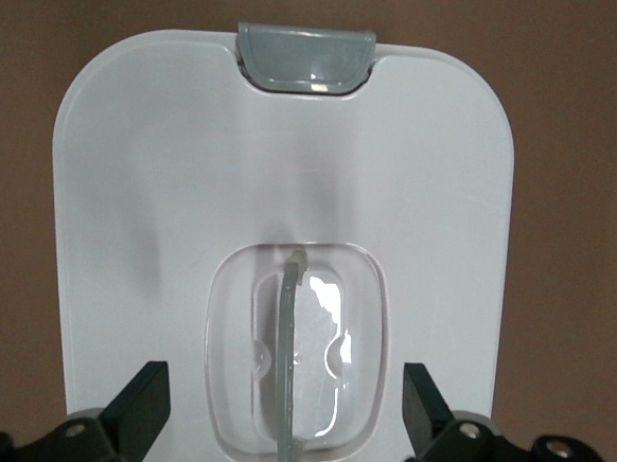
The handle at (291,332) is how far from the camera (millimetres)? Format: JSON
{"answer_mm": 199}
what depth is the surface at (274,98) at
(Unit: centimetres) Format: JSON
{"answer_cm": 19.5}
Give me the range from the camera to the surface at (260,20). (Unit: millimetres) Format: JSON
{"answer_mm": 333}
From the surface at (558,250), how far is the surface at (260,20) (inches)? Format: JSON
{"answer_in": 13.8}
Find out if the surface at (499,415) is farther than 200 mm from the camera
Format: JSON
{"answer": true}
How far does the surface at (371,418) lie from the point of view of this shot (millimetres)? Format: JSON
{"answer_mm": 234}
